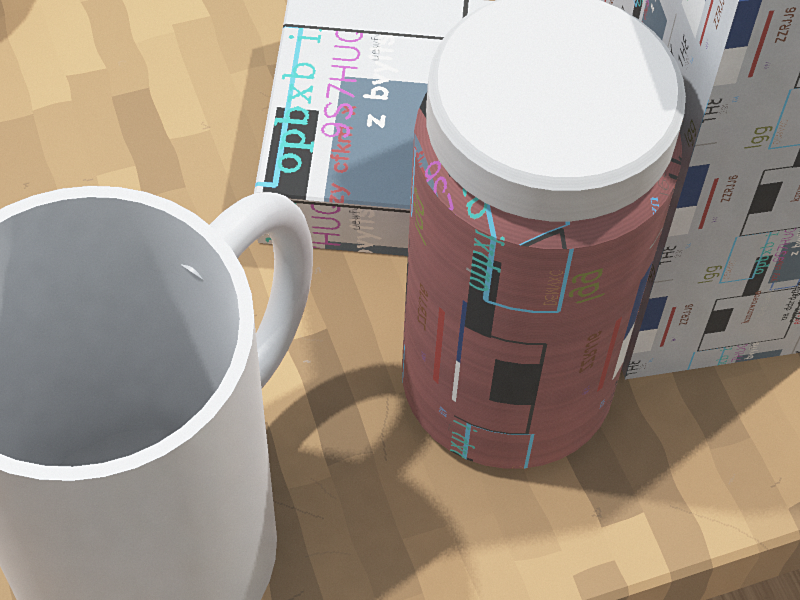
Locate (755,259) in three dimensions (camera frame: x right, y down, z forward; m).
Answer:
(0.093, -0.011, 0.404)

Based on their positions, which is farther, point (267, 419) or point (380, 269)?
point (380, 269)

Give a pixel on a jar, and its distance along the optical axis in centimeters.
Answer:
[534, 223], 33.5 centimeters

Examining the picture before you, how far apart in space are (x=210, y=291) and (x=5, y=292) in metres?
0.047

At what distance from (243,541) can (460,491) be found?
8.0cm

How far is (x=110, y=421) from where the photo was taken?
0.424m

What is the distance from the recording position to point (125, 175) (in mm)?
484

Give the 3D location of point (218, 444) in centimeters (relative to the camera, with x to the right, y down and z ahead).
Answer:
(-3.8, 3.0, 32.2)

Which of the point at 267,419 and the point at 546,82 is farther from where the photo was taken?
the point at 267,419

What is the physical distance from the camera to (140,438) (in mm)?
430

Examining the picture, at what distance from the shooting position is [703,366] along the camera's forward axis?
450 mm

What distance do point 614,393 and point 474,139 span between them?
143mm

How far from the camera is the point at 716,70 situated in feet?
1.098

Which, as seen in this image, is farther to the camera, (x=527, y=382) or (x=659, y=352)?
(x=659, y=352)

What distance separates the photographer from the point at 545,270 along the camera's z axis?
1.124ft

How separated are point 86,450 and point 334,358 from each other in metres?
0.075

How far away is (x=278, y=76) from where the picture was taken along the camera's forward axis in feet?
1.553

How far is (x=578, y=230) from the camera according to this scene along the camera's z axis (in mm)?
335
